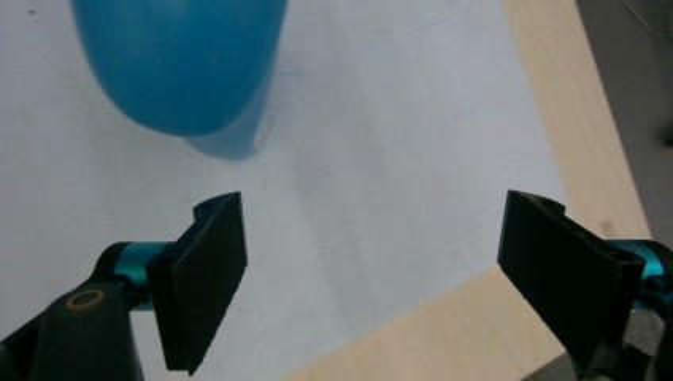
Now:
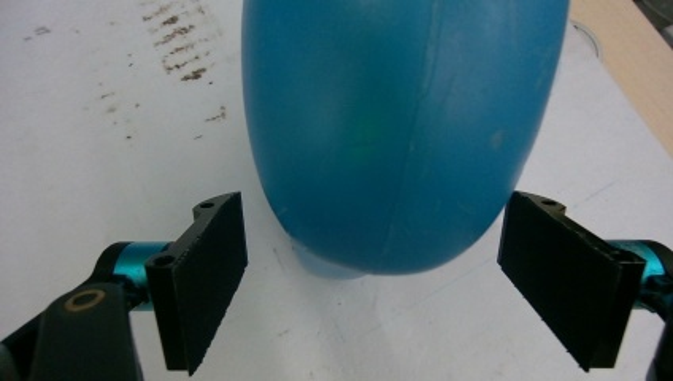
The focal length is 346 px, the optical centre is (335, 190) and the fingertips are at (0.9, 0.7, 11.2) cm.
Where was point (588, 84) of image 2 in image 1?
[479, 16]
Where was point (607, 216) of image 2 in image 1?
[469, 132]
